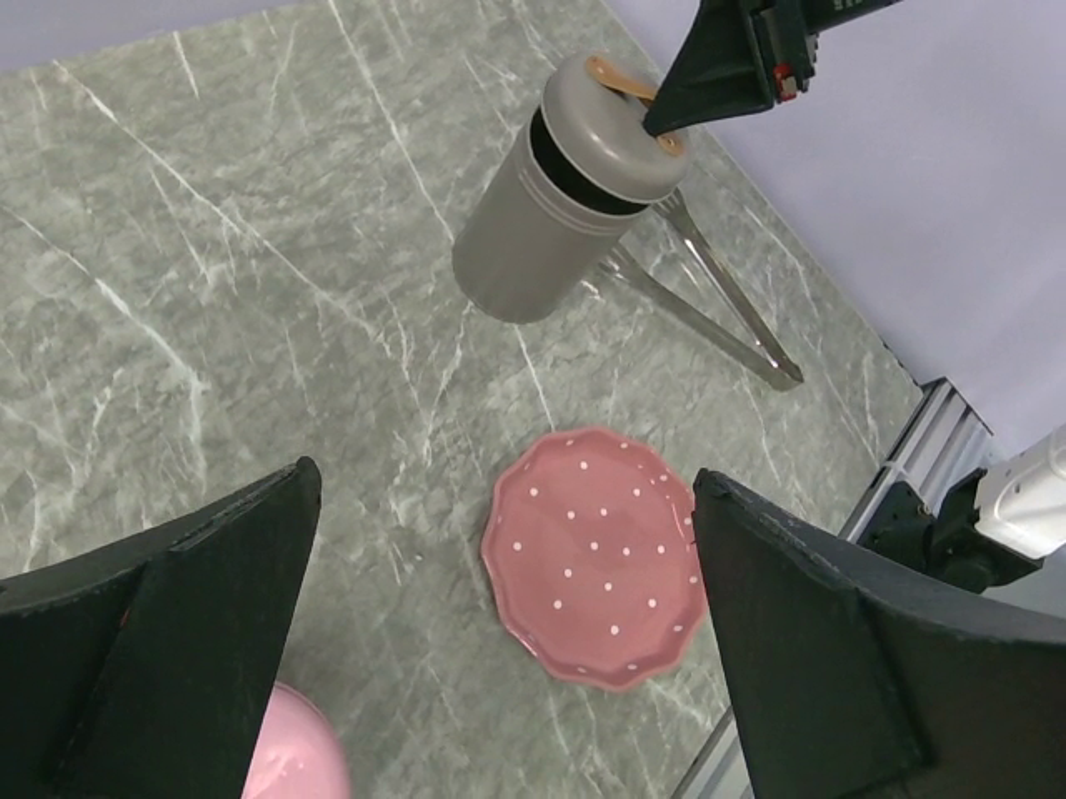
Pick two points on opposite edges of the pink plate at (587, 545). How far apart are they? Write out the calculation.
Real span: about 19.0 cm
Opposite edges: (574, 431), (608, 687)
Span in the image = sqrt((608 - 574)^2 + (687 - 431)^2) = 258 px
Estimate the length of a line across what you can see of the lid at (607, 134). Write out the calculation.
Real span: about 10.1 cm
Opposite edges: (549, 78), (667, 192)
Span in the image = sqrt((667 - 549)^2 + (192 - 78)^2) = 164 px
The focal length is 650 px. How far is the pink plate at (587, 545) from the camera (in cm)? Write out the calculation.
Distance = focal length * real span / span in the image = 650 * 19.0 / 258 = 47.9 cm
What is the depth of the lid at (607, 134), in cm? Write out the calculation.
Distance = focal length * real span / span in the image = 650 * 10.1 / 164 = 40.0 cm
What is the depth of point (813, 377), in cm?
69.8
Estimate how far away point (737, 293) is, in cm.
68.8
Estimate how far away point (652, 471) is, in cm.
54.7
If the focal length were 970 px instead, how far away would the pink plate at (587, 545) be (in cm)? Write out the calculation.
Distance = focal length * real span / span in the image = 970 * 19.0 / 258 = 71.4 cm
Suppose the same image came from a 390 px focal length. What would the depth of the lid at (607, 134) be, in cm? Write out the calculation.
Distance = focal length * real span / span in the image = 390 * 10.1 / 164 = 24.0 cm
